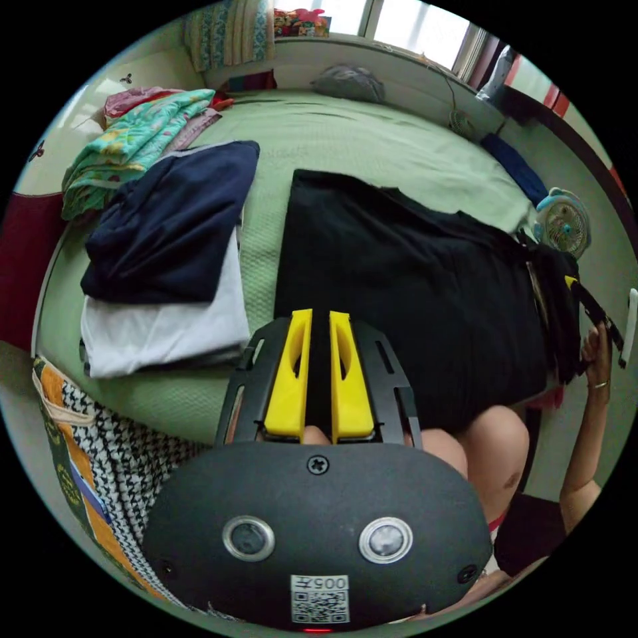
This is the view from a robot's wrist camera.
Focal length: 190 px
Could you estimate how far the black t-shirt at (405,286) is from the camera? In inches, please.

10.1 in

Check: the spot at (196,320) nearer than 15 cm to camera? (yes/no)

no

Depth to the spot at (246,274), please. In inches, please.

9.4 in

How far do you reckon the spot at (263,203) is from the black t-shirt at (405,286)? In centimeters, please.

26.4 cm

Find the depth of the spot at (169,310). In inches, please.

7.8 in

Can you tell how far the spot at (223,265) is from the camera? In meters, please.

0.216 m

